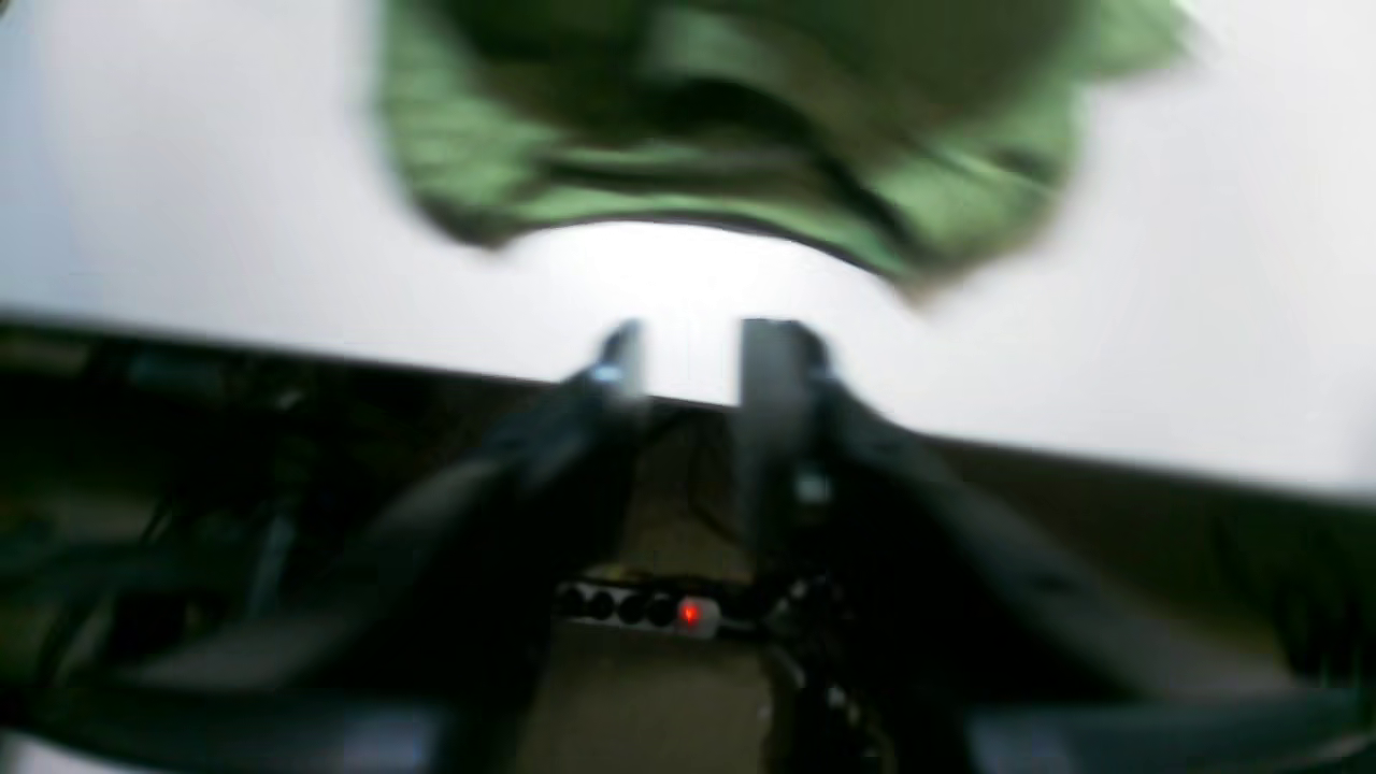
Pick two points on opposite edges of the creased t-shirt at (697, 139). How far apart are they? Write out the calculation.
Physical span ≈ 23.5 cm
Opposite edges: (390, 139), (1074, 139)
Apparent span = 1074 - 390 = 684 px
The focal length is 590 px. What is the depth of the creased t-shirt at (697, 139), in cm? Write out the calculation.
Distance from the camera = focal length · physical span / apparent span = 590 · 23.5 / 684 = 20.3 cm
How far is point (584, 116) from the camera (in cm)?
20.7
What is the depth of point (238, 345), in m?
0.198
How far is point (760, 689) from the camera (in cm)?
87.1
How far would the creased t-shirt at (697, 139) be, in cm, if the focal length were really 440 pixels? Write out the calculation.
Distance from the camera = focal length · physical span / apparent span = 440 · 23.5 / 684 = 15.1 cm
